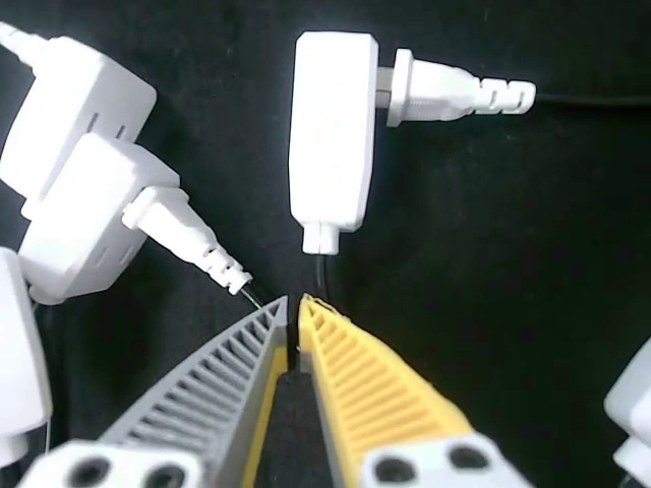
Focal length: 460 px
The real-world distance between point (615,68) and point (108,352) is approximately 176 millimeters.
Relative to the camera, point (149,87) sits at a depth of 153 millimeters.
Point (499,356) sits 127 millimeters from the camera.
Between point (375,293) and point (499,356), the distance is 38 millimeters.
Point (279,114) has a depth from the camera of 149 millimeters.
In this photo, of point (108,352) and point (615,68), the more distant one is point (108,352).
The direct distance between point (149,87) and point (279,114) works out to 45 millimeters.
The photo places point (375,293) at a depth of 136 millimeters.
